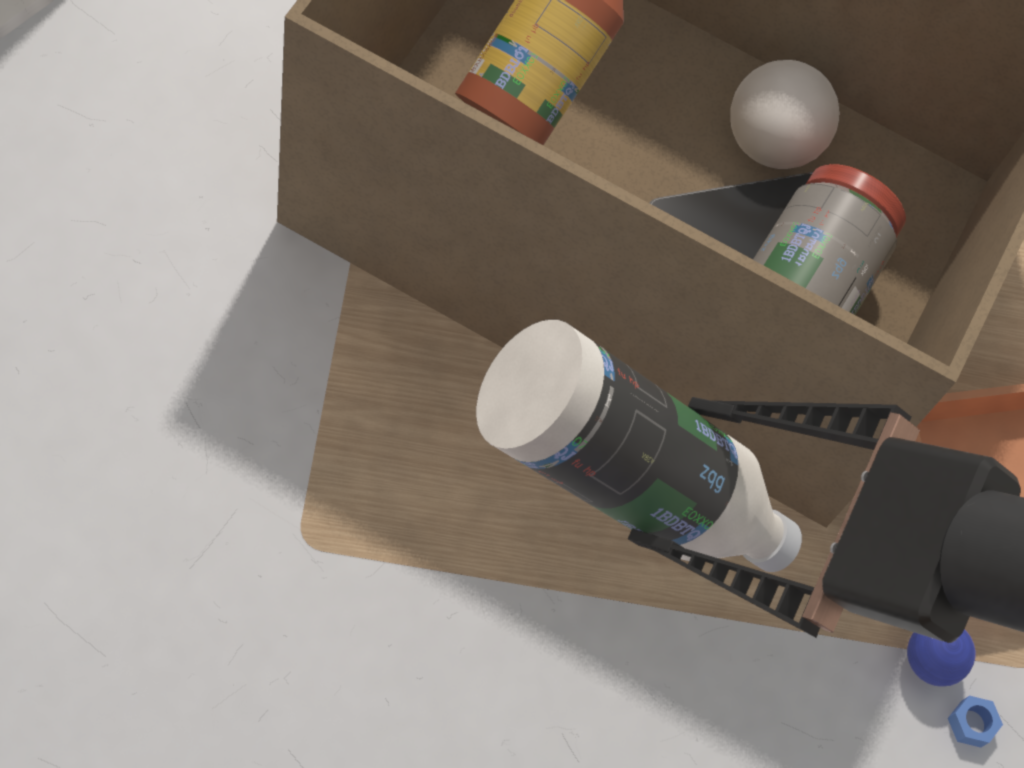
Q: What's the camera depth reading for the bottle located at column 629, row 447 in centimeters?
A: 80.4 centimeters
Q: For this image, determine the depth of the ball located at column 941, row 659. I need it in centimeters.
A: 102.8 centimeters
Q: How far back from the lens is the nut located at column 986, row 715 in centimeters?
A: 104.9 centimeters
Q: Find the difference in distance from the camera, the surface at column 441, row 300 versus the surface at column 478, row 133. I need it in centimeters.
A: 17.4 centimeters
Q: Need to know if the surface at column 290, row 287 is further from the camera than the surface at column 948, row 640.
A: yep
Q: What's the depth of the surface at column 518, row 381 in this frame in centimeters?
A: 81.0 centimeters
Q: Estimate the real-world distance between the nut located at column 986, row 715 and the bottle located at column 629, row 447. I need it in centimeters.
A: 37.7 centimeters
